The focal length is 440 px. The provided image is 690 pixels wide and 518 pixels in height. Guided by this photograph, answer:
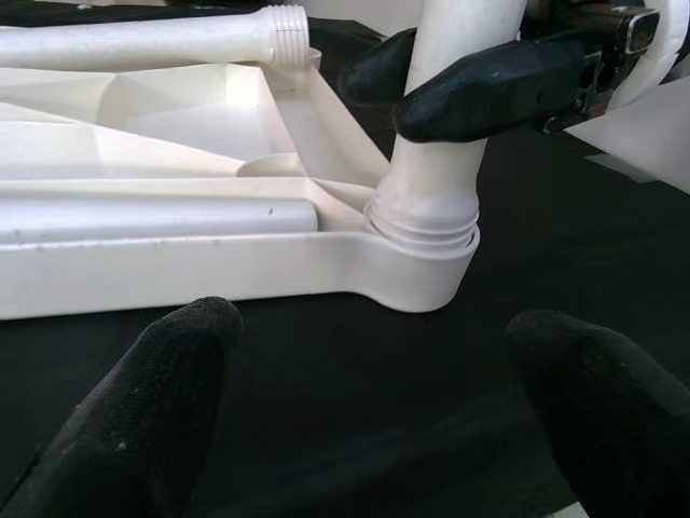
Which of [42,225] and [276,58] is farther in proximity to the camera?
[276,58]

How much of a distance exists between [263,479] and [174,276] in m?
0.093

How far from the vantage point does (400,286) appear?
21.2 cm

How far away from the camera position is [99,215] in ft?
0.626

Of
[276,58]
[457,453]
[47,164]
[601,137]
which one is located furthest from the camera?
[601,137]

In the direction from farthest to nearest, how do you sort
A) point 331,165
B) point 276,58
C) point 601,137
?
point 601,137, point 276,58, point 331,165

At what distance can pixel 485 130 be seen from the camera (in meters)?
0.151

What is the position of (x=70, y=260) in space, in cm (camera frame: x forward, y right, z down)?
(17.7, -11.2, -0.1)

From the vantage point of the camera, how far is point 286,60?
0.388 meters

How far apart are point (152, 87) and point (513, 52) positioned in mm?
304

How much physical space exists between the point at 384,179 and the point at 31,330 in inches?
6.45

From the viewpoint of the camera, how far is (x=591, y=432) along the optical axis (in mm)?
72

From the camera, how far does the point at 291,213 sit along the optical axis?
0.207 meters

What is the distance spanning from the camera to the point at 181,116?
35.3 centimetres

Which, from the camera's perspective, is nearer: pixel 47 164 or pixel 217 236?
pixel 217 236

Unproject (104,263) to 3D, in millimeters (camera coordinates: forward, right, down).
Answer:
(181, -101, 1)

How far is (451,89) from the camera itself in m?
0.142

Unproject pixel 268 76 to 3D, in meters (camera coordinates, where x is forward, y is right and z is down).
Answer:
(0.396, -0.071, -0.168)

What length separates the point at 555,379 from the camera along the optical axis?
0.265 feet

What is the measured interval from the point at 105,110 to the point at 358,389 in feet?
0.888

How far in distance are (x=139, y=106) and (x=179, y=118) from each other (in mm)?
30

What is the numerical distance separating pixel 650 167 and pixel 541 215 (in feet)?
0.589

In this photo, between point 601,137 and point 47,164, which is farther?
point 601,137
